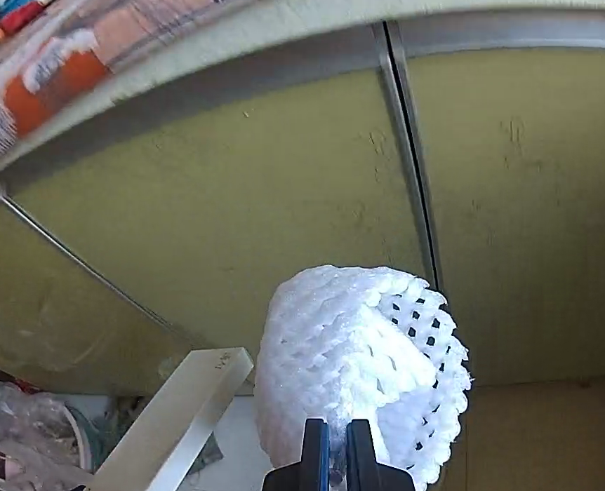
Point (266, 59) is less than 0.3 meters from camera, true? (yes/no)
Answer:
Yes
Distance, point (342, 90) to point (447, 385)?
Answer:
Estimated: 0.159 meters.
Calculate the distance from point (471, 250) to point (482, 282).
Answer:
Around 0.054 meters.
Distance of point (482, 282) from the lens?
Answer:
Around 0.366 meters.
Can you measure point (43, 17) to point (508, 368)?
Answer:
That's roughly 0.749 meters.
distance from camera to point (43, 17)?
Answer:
Around 0.375 meters.
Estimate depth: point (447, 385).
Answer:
I'd estimate 0.142 meters.
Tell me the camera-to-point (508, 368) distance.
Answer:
Its depth is about 0.549 meters.
